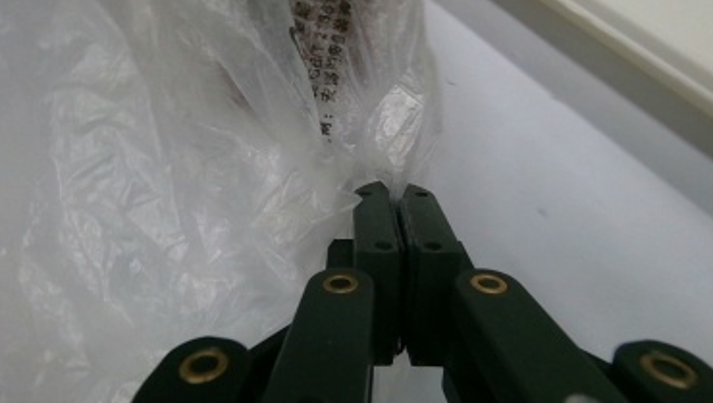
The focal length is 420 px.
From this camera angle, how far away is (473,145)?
0.13m

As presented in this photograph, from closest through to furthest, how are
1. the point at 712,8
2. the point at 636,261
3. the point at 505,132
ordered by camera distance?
the point at 636,261 → the point at 505,132 → the point at 712,8

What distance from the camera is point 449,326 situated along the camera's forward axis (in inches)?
3.03

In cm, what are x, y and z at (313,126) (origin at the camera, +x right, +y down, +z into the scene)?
(-1.3, -2.3, 12.6)

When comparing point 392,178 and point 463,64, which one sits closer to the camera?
point 392,178

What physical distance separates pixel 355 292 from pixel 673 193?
0.350 feet

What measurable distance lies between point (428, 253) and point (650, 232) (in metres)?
0.08

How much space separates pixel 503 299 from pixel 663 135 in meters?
0.10

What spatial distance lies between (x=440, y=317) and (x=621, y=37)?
4.86 inches

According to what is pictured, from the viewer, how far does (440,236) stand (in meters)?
0.08

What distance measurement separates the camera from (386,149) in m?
0.12

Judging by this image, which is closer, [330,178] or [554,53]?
[330,178]

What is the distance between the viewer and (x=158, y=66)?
0.499ft

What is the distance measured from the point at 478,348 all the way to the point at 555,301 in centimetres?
5.7

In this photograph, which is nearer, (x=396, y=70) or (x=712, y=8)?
(x=396, y=70)

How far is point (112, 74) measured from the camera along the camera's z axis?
15.2 cm

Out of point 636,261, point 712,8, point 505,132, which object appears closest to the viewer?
point 636,261

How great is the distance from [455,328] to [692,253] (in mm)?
83

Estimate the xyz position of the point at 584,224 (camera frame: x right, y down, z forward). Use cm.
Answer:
(6.4, 0.6, 11.7)

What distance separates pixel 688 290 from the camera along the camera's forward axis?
0.354 feet

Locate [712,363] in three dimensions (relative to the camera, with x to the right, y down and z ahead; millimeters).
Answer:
(85, 39, 100)

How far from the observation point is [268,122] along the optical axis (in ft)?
0.43

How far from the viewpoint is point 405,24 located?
5.69 inches
